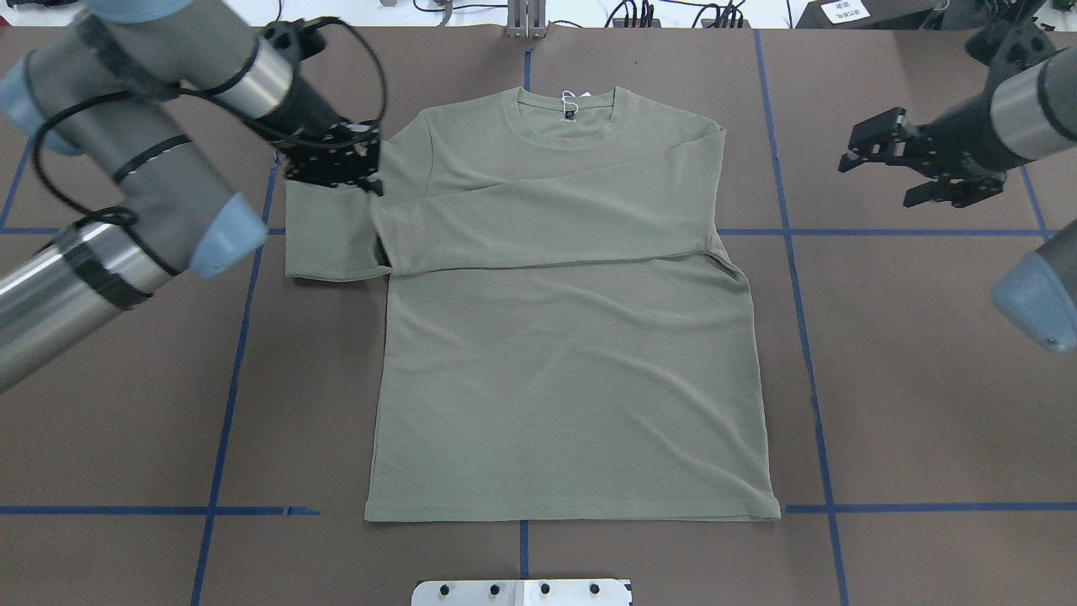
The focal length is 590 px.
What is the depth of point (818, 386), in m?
0.819
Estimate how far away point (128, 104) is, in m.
0.477
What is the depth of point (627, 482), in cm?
76.8
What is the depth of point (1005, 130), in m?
0.493
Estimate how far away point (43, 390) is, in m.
0.798
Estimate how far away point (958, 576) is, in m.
0.736
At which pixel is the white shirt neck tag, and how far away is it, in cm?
(569, 108), 97.5 cm
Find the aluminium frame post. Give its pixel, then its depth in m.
(527, 18), 0.992 m
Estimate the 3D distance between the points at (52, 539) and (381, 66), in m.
0.830
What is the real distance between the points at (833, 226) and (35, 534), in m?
1.166
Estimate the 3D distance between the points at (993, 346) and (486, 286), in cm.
73.3
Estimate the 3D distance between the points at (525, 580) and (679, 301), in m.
0.429
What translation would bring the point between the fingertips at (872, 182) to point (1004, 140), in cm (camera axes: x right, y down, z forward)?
1.5, -0.1, -17.3
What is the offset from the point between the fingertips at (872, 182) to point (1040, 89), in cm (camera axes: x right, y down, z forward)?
1.1, -2.9, -21.4
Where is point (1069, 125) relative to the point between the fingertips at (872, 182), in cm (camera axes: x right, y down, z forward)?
2.6, 0.2, -22.2
